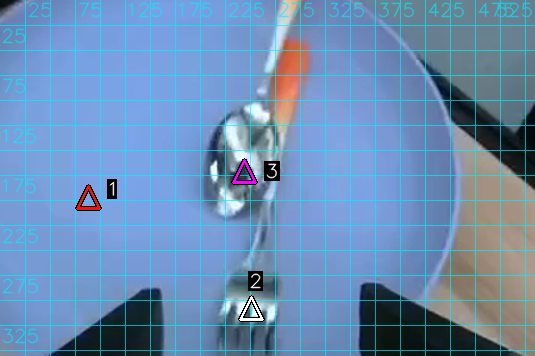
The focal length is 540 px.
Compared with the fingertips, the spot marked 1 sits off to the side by 69 millimetres left.
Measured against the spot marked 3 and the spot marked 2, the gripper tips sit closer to the spot marked 2.
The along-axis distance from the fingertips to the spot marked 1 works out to 154 millimetres.
